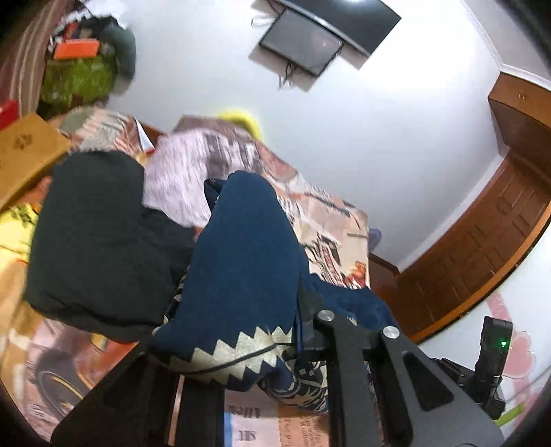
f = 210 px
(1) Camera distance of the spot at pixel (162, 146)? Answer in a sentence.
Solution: Along the camera's viewing axis, the spot at pixel (162, 146) is 0.402 m out.
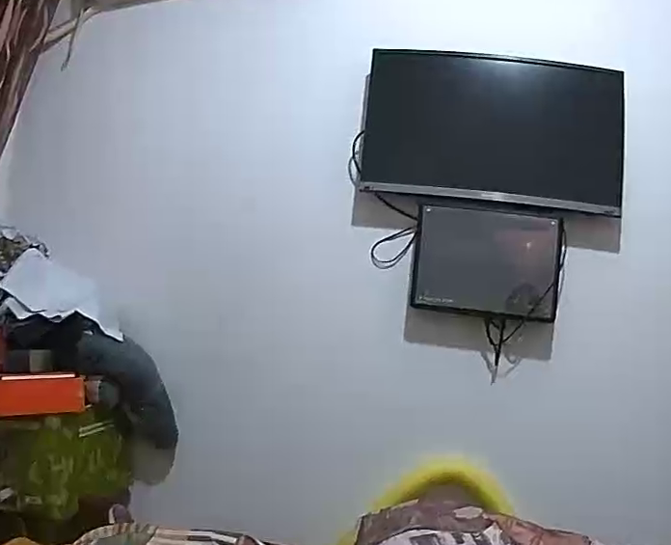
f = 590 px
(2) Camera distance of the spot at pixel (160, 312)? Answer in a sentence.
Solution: Along the camera's viewing axis, the spot at pixel (160, 312) is 1.803 m out.
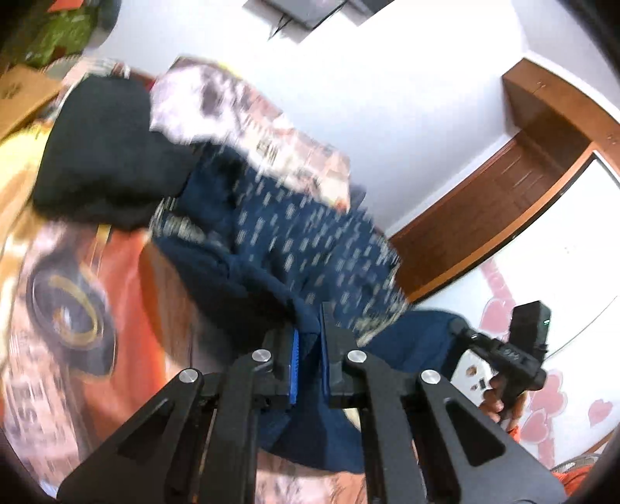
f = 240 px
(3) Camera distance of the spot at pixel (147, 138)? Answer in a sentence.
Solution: Along the camera's viewing axis, the spot at pixel (147, 138) is 0.275 m out.
